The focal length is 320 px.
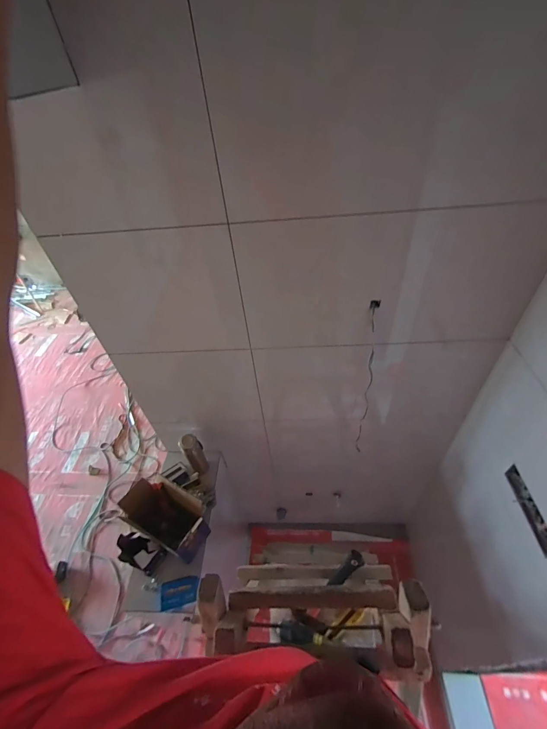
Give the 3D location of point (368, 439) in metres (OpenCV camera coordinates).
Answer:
(0.561, 0.446, 1.918)

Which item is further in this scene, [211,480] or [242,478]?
[242,478]

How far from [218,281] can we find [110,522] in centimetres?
172.9

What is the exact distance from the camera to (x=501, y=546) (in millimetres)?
1024

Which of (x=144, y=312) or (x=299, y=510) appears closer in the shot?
(x=144, y=312)

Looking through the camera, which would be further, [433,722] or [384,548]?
[384,548]

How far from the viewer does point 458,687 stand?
4.750ft

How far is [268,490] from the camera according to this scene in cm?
194.5

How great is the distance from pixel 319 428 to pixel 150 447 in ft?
4.605

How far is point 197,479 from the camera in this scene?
1.378m

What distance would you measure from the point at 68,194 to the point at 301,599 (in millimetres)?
987

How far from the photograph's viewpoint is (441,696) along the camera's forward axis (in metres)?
1.465

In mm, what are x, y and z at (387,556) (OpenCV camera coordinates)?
(672, 1127, 1907)

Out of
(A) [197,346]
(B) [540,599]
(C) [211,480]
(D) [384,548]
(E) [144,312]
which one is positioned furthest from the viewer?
(D) [384,548]

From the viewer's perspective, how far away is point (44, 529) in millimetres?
2122

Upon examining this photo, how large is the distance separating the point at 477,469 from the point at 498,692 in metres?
1.145

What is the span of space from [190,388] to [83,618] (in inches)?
56.71

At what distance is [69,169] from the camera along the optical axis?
0.726 m

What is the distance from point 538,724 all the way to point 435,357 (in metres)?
1.609

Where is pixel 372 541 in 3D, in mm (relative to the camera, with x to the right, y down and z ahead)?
(582, 1045, 1910)

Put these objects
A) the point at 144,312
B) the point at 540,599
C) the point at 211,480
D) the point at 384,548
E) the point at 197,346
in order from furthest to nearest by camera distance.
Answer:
the point at 384,548
the point at 197,346
the point at 211,480
the point at 144,312
the point at 540,599

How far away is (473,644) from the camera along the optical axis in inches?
53.26

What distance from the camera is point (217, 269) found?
147.4 centimetres
